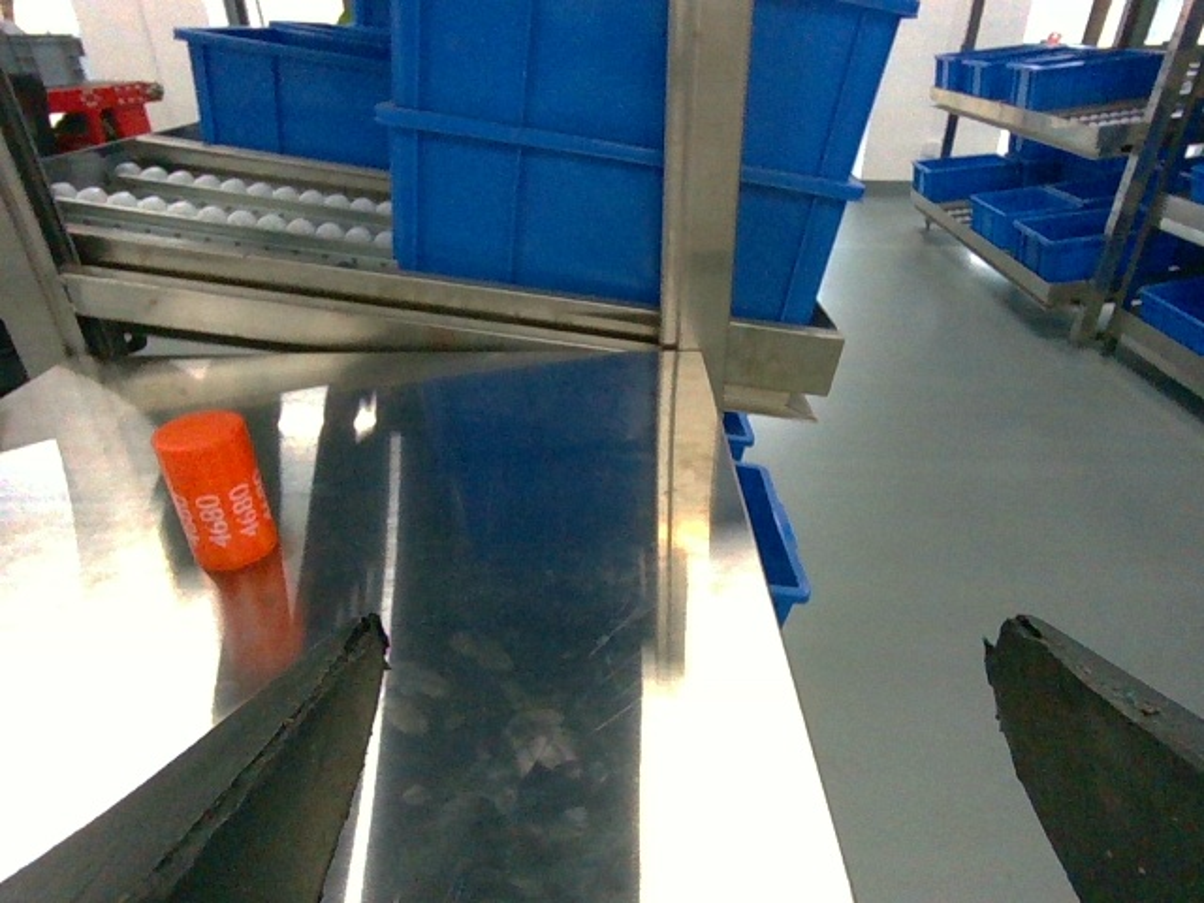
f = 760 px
> Depth to the capacitor, please. Tell me briefly.
Depth: 41.1 centimeters.
> How long do you think the capacitor is? Answer in a sentence.
I make the capacitor about 9.3 centimeters.
